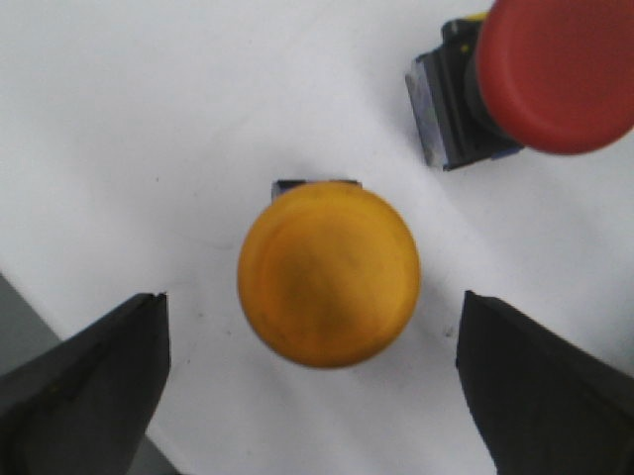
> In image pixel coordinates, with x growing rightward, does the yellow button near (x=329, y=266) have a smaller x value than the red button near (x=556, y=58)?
Yes
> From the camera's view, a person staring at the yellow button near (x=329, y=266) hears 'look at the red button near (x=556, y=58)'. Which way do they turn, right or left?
Right
